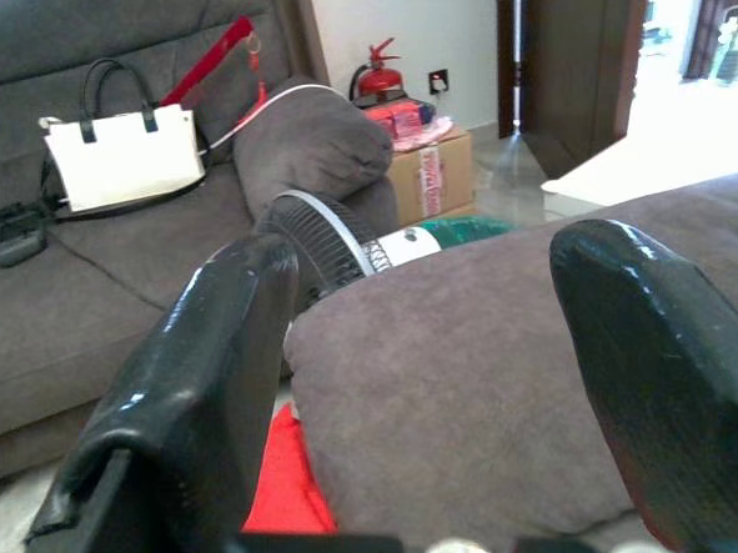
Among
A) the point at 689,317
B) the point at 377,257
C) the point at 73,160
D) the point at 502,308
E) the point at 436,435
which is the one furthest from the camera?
the point at 73,160

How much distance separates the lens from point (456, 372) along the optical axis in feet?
1.330

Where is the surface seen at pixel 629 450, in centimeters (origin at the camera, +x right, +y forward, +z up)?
(4.1, 7.9, -2.7)

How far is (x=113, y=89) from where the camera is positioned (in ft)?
3.809

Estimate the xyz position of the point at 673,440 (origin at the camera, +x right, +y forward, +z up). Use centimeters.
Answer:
(4.1, 6.8, -2.2)

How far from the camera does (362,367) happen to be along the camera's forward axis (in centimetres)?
42.0

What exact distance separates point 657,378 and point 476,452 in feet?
1.099

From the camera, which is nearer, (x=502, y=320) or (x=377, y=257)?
(x=502, y=320)

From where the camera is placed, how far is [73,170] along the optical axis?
1048 mm

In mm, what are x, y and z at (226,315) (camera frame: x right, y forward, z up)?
(-19, 66, -5)

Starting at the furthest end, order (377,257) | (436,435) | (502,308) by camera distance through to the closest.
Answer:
(377,257)
(502,308)
(436,435)

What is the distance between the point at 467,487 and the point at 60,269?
845 mm

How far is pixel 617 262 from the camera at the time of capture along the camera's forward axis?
0.260ft

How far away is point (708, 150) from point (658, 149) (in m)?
0.093

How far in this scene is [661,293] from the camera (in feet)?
0.229

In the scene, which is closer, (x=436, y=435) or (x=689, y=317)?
(x=689, y=317)

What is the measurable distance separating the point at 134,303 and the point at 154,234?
0.487 feet

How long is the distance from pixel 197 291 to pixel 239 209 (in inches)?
37.71

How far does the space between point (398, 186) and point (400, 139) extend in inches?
4.30

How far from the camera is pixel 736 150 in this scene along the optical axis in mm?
1059

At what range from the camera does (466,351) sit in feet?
1.361

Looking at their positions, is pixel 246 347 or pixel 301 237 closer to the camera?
pixel 246 347

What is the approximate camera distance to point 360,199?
2.954 ft
